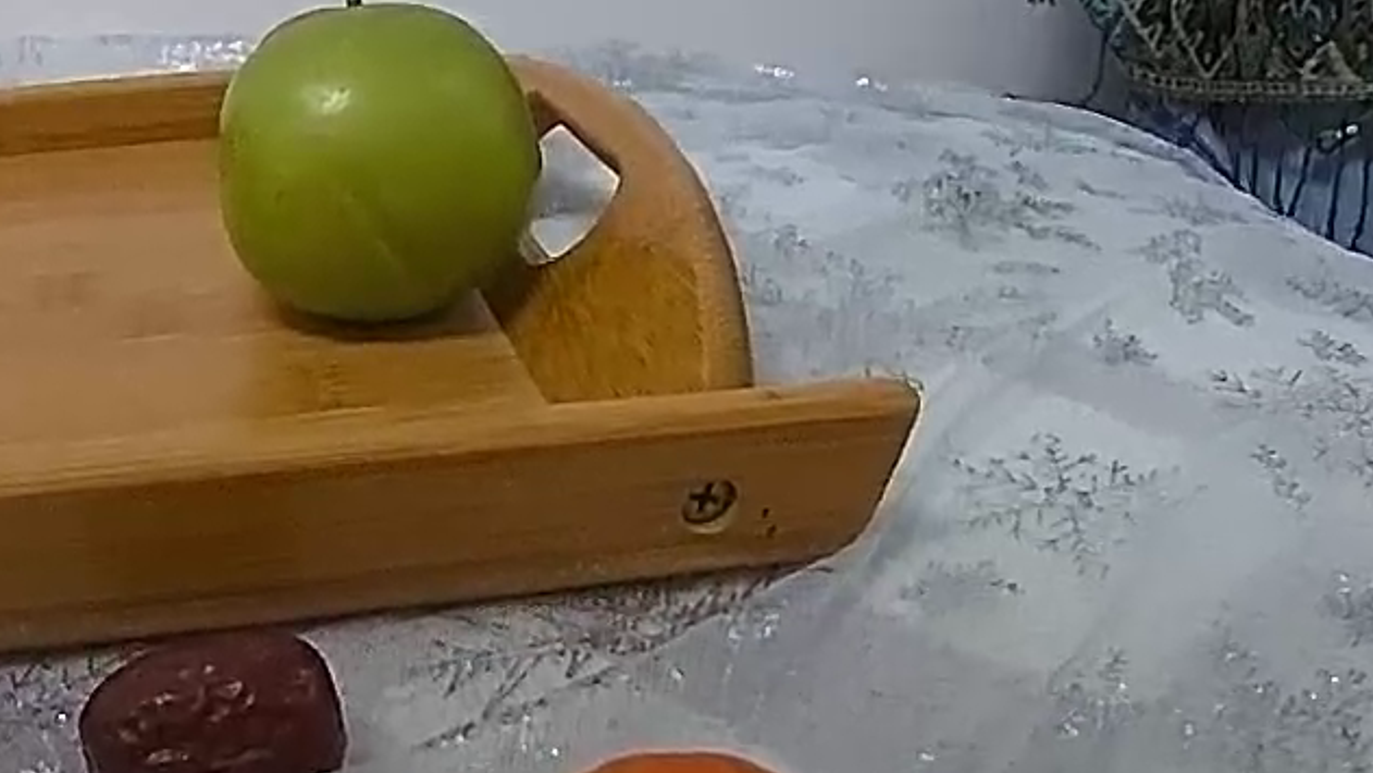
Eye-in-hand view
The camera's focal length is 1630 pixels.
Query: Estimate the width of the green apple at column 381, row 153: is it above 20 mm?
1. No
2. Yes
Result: 2
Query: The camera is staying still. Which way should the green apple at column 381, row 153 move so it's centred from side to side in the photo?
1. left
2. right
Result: 2
